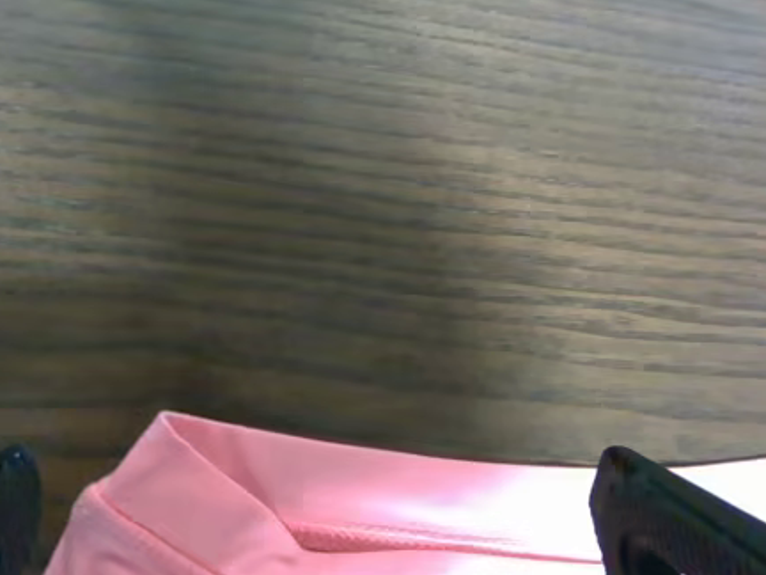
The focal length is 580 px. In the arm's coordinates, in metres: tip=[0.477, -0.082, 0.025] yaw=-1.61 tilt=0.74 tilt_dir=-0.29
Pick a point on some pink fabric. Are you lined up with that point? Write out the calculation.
Pink fabric: pixel (234, 506)
Spot straight below the gripper: (269, 464)
Error right in the image ≈ -0.007 m
Error up in the image ≈ -0.009 m
Image right, in the arm's axes = (cos(yaw), sin(yaw)) = (cos(-1.61), sin(-1.61)) = (-0.039, -0.999)
Image up, in the arm's axes = (-sin(yaw), cos(yaw)) = (0.999, -0.039)
Move = error right * image right + error up * image up = -0.007 * (-0.039, -0.999) + (-0.009) * (0.999, -0.039) = (-0.009, 0.007) m
Target = tip + move = (0.477, -0.082) + (-0.009, 0.007) = (0.468, -0.075) m
Distance to move = sqrt((-0.009)^2 + 0.007^2) = 0.011 m
Lined up (within 0.02 m)? 0.011 < 0.02, so yes
